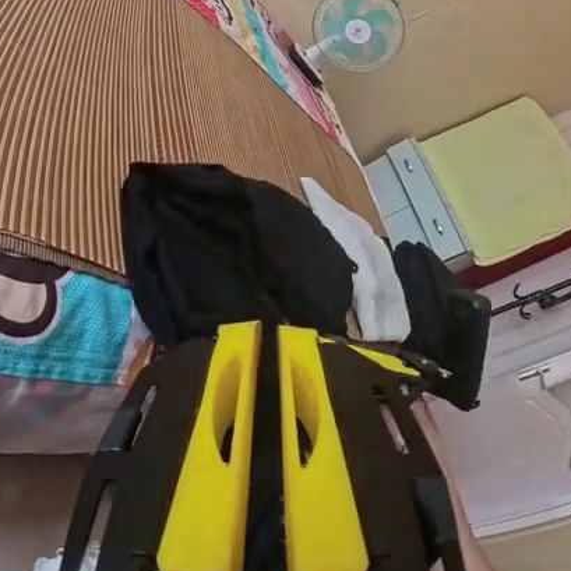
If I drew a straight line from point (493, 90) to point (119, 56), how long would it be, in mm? 2425 mm.
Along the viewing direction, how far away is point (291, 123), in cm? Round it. 100 cm.
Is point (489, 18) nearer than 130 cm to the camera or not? No.
